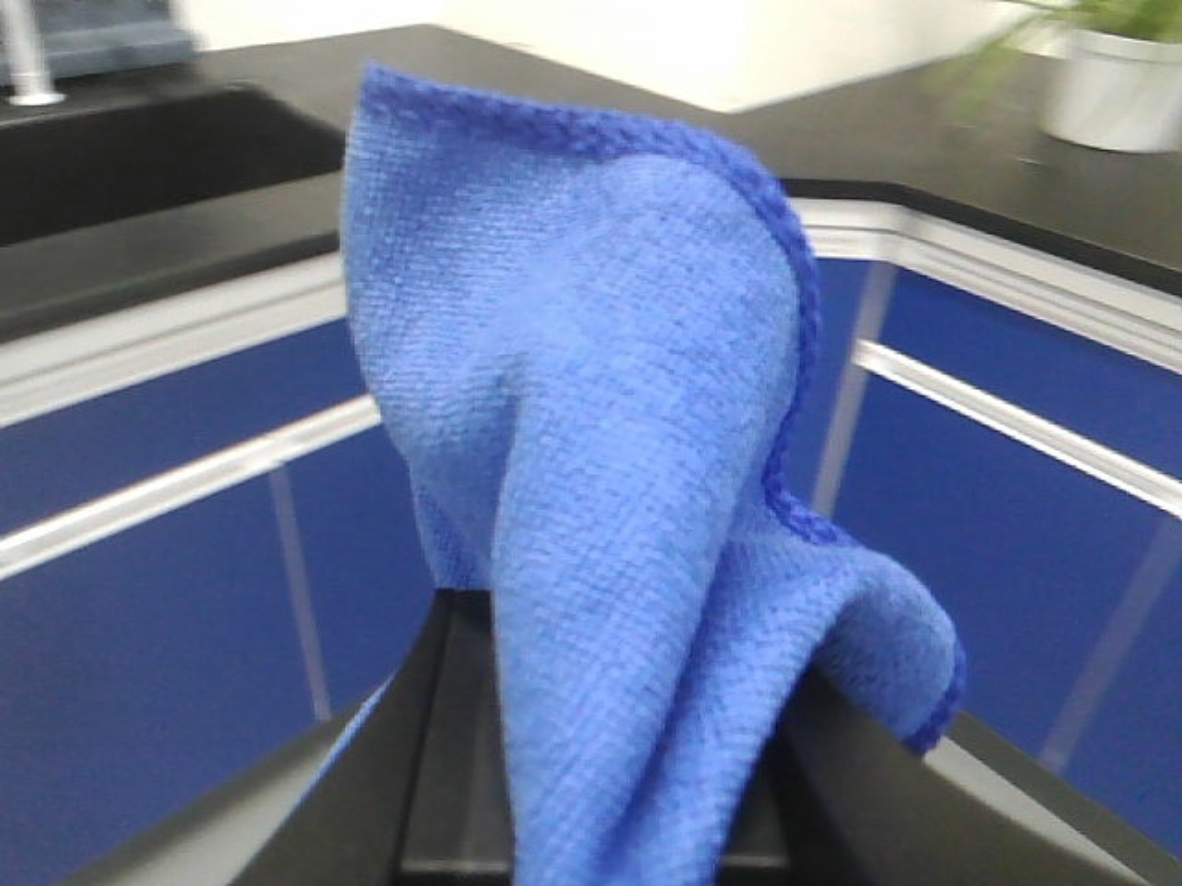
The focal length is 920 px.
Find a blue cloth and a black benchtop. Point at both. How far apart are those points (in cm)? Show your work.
Blue cloth: pixel (584, 285), depth ≈ 9.8 cm
Black benchtop: pixel (872, 139), depth ≈ 112.4 cm
Gap in the image plane ≈ 47.0 cm
Depth gap = 112.4 - 9.8 = 102.6 cm
Distance = √(gap in the image plane² + depth gap²) = √(47.0² + 102.6²) = 112.9 cm
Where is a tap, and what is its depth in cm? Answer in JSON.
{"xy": [39, 87], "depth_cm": 112.6}
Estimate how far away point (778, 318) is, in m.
0.10
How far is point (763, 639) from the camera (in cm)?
8.8
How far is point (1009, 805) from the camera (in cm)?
121.2
